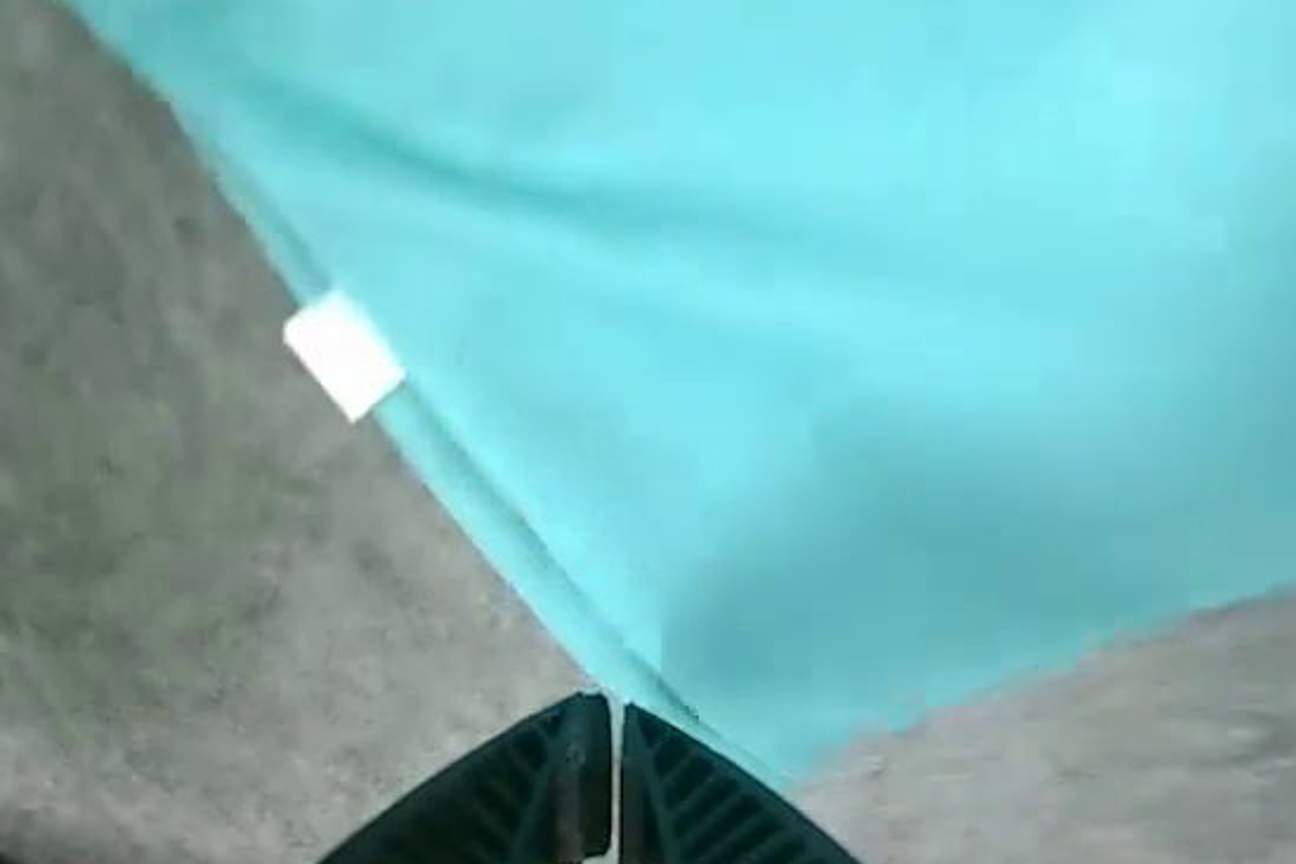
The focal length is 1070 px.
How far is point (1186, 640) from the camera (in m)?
0.176
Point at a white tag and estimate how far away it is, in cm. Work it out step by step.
Position in the image: (348, 357)
Edge pixels: (304, 304), (382, 399)
Apparent span = sqrt((382 - 304)^2 + (399 - 304)^2) = 123 px
Actual span: about 1.7 cm
Distance from the camera = focal length * actual span / apparent span = 1070 * 1.7 / 123 = 14.8 cm
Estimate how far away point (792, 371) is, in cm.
15.5
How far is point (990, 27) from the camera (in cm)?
12.7
